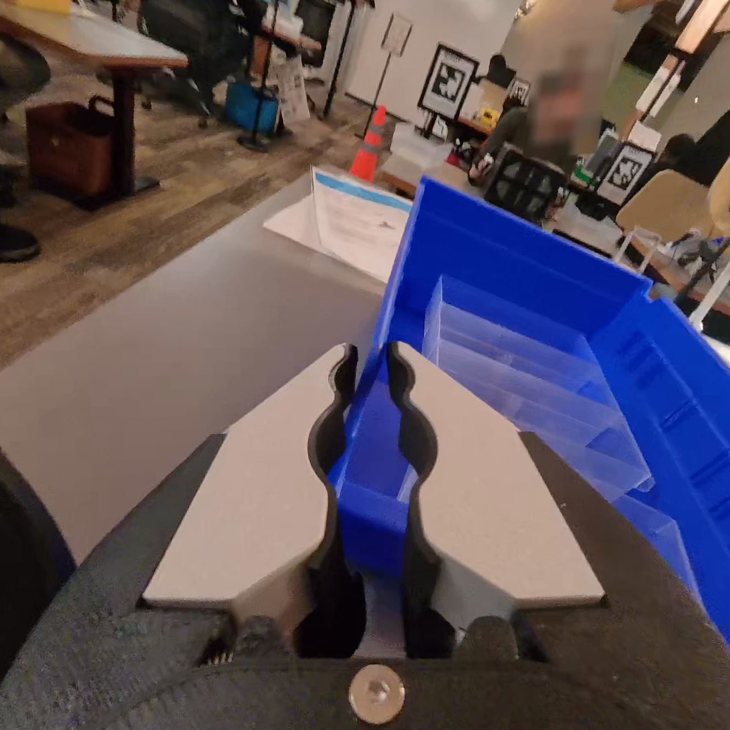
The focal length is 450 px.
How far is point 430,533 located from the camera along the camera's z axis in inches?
2.81

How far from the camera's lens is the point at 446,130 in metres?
3.110

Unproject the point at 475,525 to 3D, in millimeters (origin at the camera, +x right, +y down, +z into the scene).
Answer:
(19, 27, 73)

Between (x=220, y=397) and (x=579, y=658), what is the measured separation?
218 mm

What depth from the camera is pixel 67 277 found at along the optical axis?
1.682 metres

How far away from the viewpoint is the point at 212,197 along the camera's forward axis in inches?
106.11

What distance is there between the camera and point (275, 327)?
31.2 cm

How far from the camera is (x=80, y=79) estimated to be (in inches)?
137.08

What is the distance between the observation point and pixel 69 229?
6.305 ft

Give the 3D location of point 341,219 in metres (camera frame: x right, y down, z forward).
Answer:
(-0.026, -0.163, 0.519)

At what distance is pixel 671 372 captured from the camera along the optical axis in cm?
29.5

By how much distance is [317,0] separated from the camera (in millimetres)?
5046

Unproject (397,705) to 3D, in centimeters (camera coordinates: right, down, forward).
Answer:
(0.4, 3.8, 4.8)
